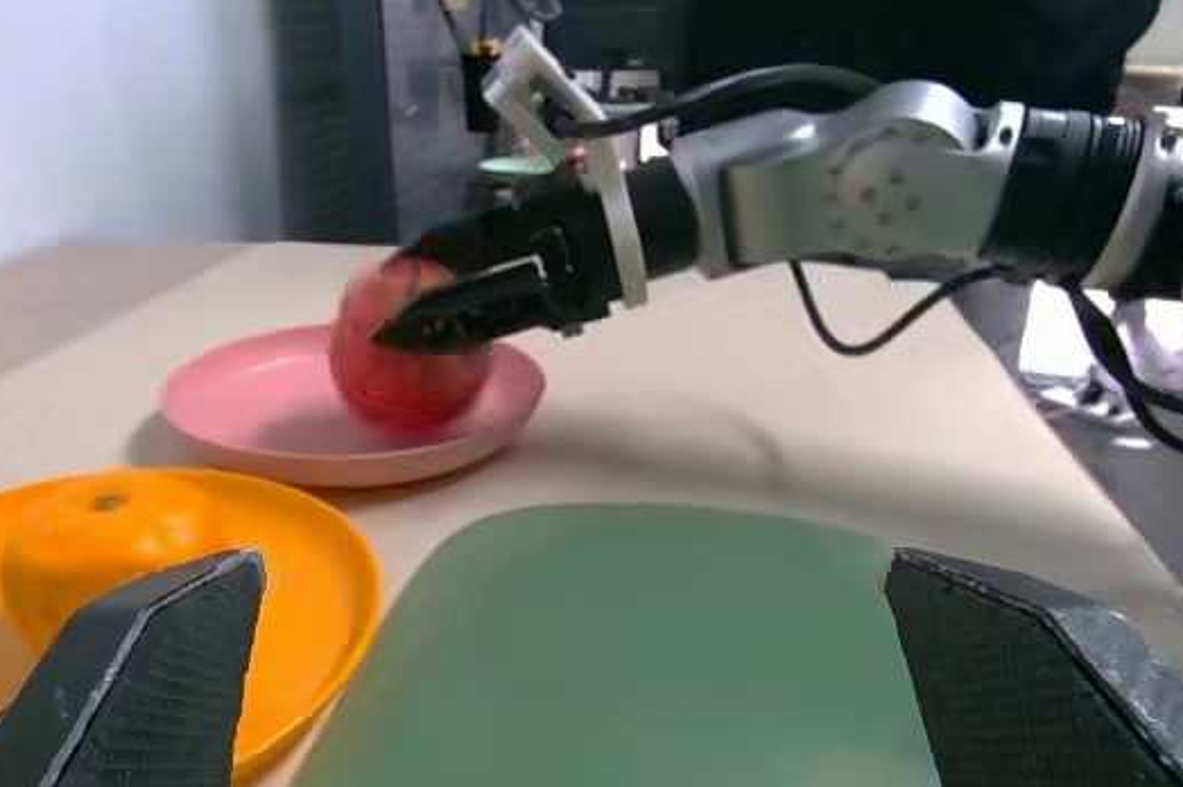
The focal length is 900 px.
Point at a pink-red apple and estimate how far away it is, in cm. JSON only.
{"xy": [415, 365], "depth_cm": 39.4}
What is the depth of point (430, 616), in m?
0.318
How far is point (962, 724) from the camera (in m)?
0.085
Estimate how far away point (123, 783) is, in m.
0.068
